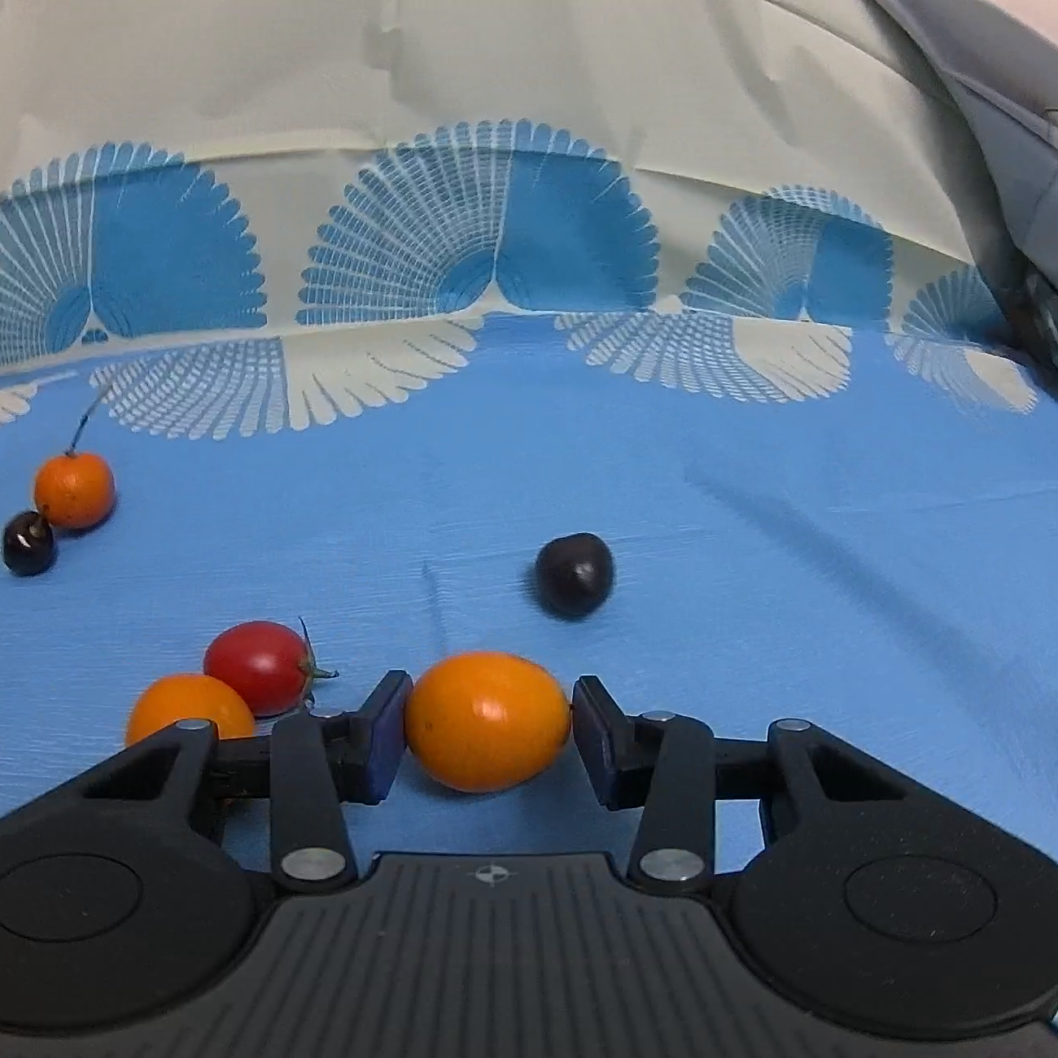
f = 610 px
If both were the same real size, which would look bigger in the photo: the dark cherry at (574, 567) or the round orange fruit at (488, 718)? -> the round orange fruit
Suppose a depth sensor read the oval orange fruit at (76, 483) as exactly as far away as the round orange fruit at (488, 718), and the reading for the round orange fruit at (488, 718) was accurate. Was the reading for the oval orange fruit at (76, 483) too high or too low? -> too low
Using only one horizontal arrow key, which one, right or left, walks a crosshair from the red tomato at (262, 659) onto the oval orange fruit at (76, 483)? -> left
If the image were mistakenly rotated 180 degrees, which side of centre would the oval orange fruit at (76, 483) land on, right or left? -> right
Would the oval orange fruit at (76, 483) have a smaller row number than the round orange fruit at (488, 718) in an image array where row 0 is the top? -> yes
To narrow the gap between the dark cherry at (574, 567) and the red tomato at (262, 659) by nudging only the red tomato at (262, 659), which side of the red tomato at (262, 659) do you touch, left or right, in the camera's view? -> left
